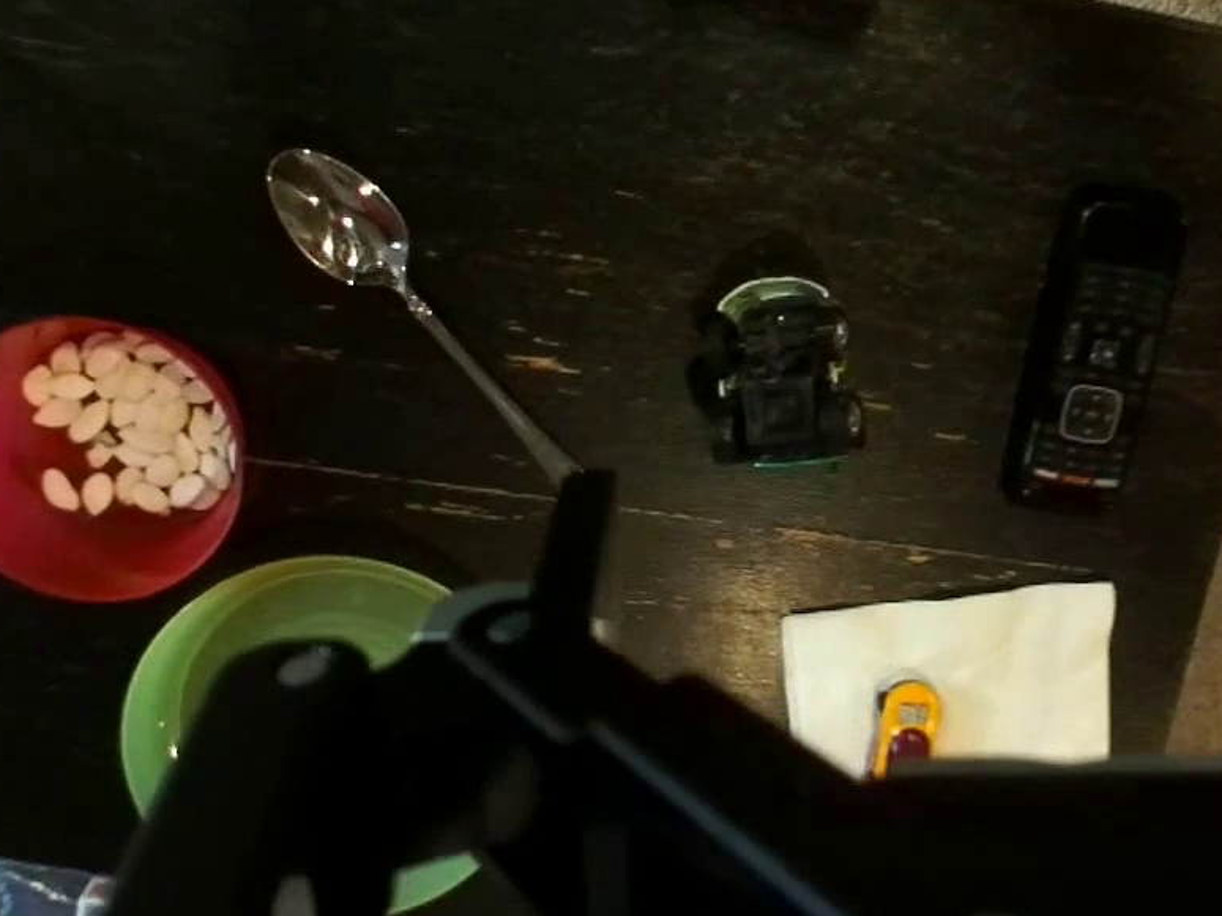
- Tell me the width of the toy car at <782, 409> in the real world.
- 6.6 centimeters
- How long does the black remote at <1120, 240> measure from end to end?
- 14.8 centimeters
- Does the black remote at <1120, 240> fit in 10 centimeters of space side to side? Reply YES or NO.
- YES
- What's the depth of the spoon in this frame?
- 48.3 centimeters
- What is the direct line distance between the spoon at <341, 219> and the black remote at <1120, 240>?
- 33.6 centimeters
